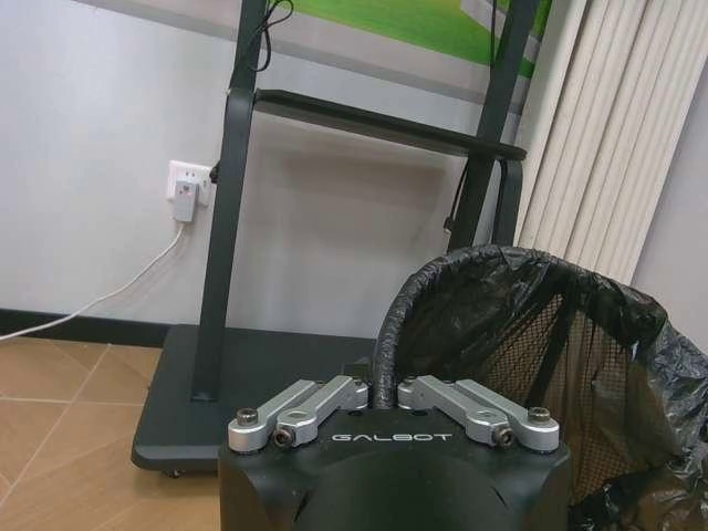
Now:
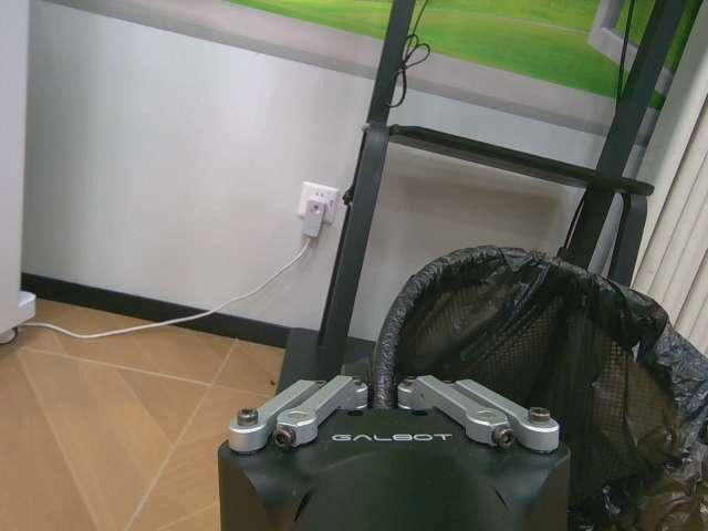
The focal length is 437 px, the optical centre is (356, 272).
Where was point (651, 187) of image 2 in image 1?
[524, 152]
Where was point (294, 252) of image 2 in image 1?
[167, 241]
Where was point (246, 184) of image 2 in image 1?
[99, 165]
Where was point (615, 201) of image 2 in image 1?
[495, 169]
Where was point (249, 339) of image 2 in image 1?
[124, 342]
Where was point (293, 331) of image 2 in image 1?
[173, 328]
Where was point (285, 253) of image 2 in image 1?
[157, 243]
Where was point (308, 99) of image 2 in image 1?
[165, 64]
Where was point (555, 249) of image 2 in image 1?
[443, 221]
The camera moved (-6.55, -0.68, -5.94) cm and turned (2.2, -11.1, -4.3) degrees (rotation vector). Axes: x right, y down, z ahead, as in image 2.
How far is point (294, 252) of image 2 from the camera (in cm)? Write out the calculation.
Same point in image 1: (167, 241)
Lens distortion: small
With the camera's turn undone = (167, 241) rotated by (-2.2, 11.1, 4.3) degrees = (263, 249)
Parallax in x = 263 - 294 = -31 px
Pixels from centre = 263 - 356 = -93 px
Depth = (focal length · move right - pixels from centre · move ahead) / parallax = (437 · (-6.55) - (-93) · (-5.94)) / (-31) = (-2862.35 - 552.42) / (-31) = -3414.77 / (-31) = 110.2 cm
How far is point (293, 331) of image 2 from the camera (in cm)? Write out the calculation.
Same point in image 1: (173, 328)
Lens distortion: small
With the camera's turn undone = (173, 328) rotated by (-2.2, 11.1, 4.3) degrees = (261, 331)
Parallax in x = 261 - 293 = -32 px
Pixels from centre = 261 - 356 = -95 px
Depth = (focal length · move right - pixels from centre · move ahead) / parallax = (437 · (-6.55) - (-95) · (-5.94)) / (-32) = (-2862.35 - 564.3) / (-32) = -3426.65 / (-32) = 107.1 cm
